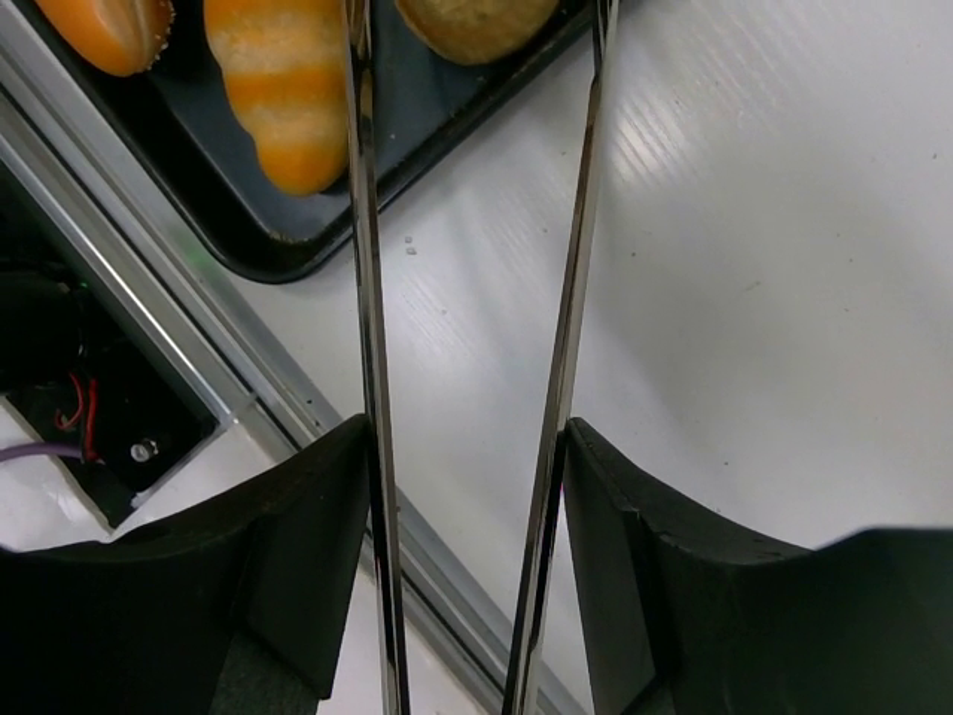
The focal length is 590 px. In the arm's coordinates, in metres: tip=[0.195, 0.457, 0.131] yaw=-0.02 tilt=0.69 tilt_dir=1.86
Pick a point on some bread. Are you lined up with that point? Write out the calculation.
Bread: pixel (121, 36)
Going straight down, the gripper lands at: (539, 343)
Error right in the image ≈ -0.157 m
Error up in the image ≈ 0.121 m
Image right, in the arm's axes = (cos(yaw), sin(yaw)) = (cos(-0.02), sin(-0.02)) = (1.000, -0.020)
Image up, in the arm's axes = (-sin(yaw), cos(yaw)) = (0.020, 1.000)
Move = error right · image right + error up · image up = -0.157 · (1.000, -0.020) + 0.121 · (0.020, 1.000) = (-0.155, 0.124) m
New position = tip + move = (0.195, 0.457) + (-0.155, 0.124) = (0.040, 0.581) m
Length of the move = √((-0.155)² + 0.124²) = 0.198 m
Lined up (within 0.02 m)? 0.198 ≥ 0.02, so no
